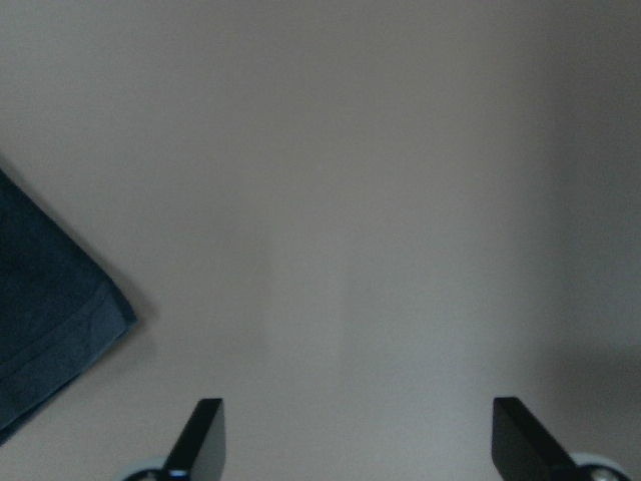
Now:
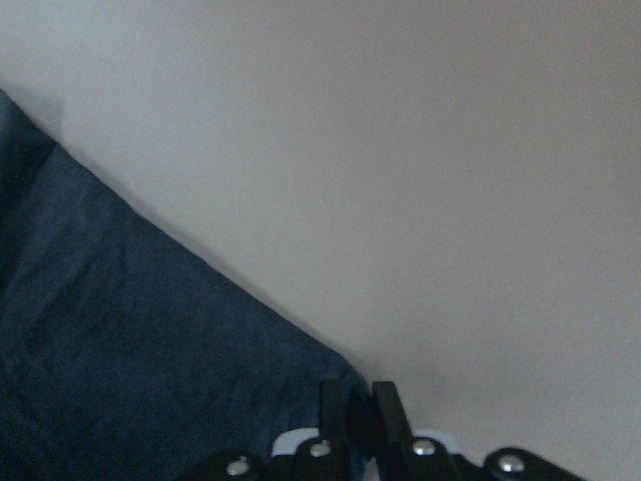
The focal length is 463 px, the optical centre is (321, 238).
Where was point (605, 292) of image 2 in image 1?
[302, 261]
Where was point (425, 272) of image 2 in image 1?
[183, 222]
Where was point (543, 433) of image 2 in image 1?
[233, 343]
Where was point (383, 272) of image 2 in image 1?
[152, 215]
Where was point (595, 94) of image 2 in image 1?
[340, 127]
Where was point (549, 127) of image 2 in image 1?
[301, 142]
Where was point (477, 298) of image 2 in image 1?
[215, 248]
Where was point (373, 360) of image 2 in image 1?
[128, 275]
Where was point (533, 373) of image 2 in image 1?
[238, 304]
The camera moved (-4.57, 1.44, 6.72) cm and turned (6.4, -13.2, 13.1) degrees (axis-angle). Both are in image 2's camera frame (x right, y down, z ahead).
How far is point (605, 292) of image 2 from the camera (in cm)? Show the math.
Same point in image 1: (302, 261)
Lens distortion: small
Without the rotation = (302, 261) rotated by (-6.4, 13.2, -13.1) degrees = (421, 305)
Parallax in x = 421 - 605 = -184 px
Pixels from centre = 421 - 321 = 100 px
Depth = (focal length · move right - pixels from centre · move ahead) / parallax = (463 · (-4.57) - 100 · 6.72) / (-184) = (-2115.91 - 672) / (-184) = -2787.91 / (-184) = 15.2 cm
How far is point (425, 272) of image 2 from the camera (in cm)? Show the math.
Same point in image 1: (183, 222)
Lens distortion: small
Without the rotation = (183, 222) rotated by (-6.4, 13.2, -13.1) degrees = (298, 292)
Parallax in x = 298 - 425 = -127 px
Pixels from centre = 298 - 321 = -23 px
Depth = (focal length · move right - pixels from centre · move ahead) / parallax = (463 · (-4.57) - (-23) · 6.72) / (-127) = (-2115.91 - (-154.56)) / (-127) = -1961.35 / (-127) = 15.4 cm
